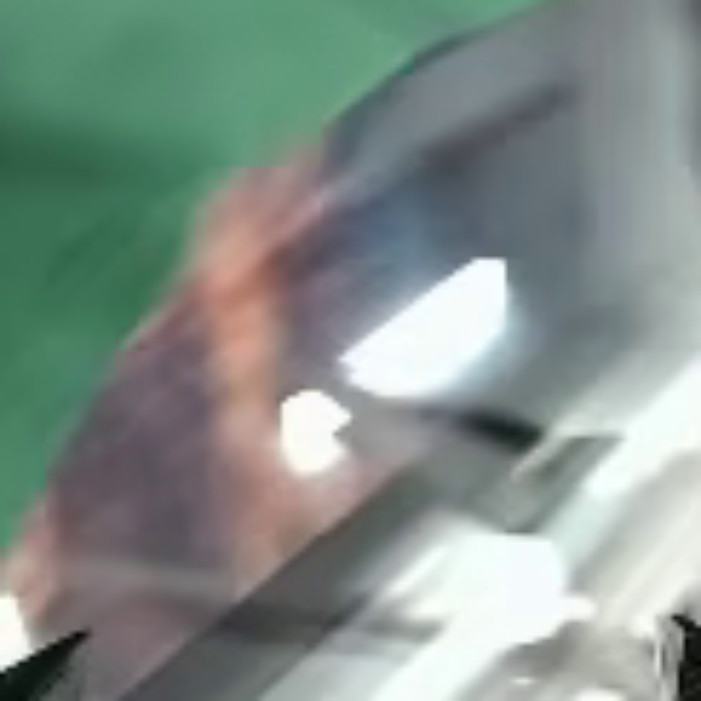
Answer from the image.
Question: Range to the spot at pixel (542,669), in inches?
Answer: Approximately 25.1 inches.

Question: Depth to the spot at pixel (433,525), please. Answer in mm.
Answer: Approximately 531 millimetres.

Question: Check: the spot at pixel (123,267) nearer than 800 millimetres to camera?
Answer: yes

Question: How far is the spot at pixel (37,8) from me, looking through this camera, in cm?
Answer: It's 31.0 centimetres away.

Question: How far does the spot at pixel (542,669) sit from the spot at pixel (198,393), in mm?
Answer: My estimate is 308 millimetres.

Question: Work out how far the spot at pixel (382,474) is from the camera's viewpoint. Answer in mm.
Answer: 492 millimetres or so.

